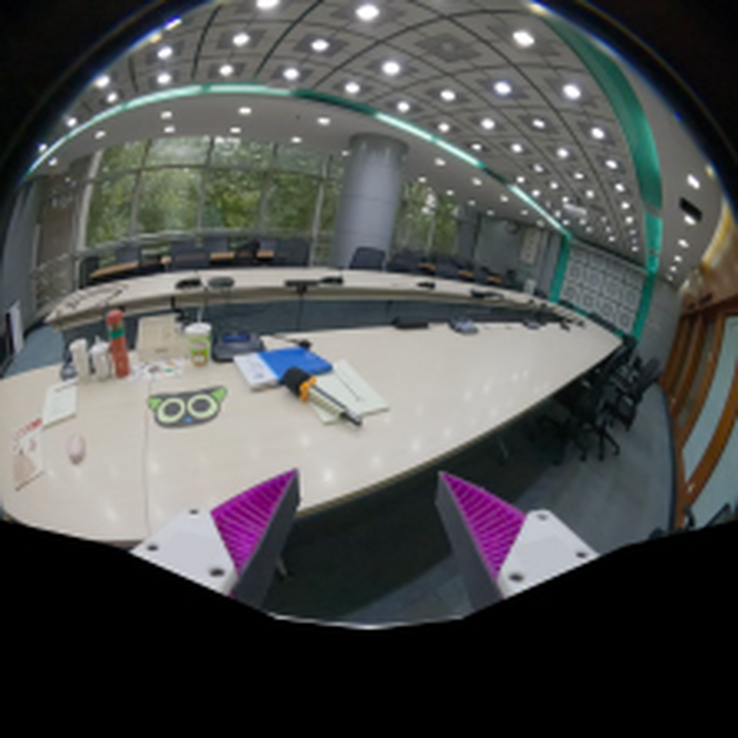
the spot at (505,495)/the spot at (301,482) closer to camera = The spot at (301,482).
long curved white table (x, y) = (446,397)
